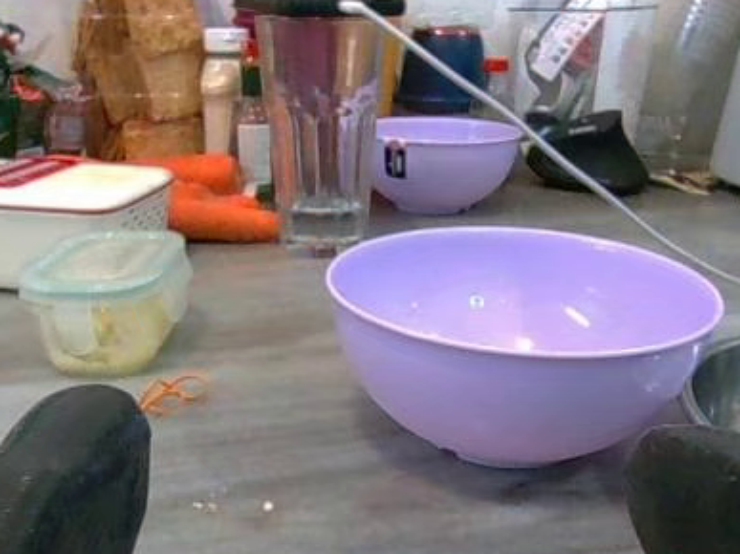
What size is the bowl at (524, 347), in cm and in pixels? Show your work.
Actual size ≈ 11.6 cm
Opposite edges: (341, 347), (702, 347)
Size in pixels = 702 - 341 = 361 px
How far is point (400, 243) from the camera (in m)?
0.326
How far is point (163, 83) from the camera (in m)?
0.632
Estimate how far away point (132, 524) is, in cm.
10.0
